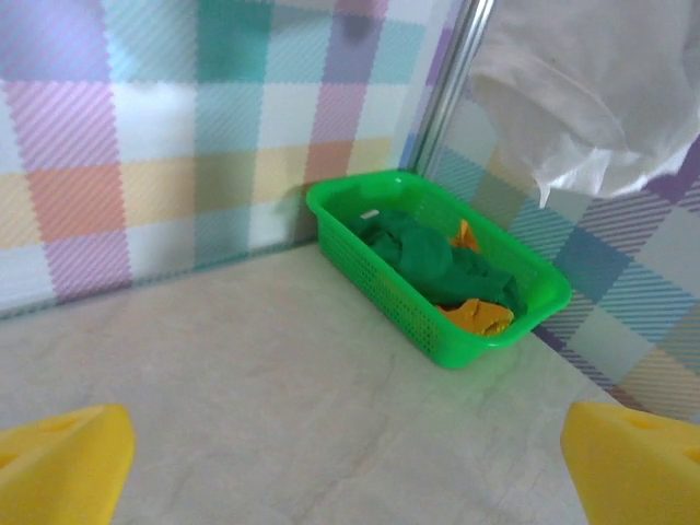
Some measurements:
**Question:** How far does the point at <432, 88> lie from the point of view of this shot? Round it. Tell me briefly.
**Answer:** About 73 cm.

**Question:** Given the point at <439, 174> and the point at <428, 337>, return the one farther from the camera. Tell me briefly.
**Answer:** The farther one is the point at <439, 174>.

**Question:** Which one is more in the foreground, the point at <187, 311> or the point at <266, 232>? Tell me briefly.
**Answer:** Going with the point at <187, 311>.

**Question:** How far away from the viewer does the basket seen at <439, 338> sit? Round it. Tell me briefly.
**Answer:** The basket seen at <439, 338> sits about 53 cm away.

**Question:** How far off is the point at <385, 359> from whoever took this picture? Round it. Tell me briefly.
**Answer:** It's roughly 56 cm from the lens.

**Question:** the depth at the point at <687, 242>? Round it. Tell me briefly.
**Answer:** 54 cm, roughly.

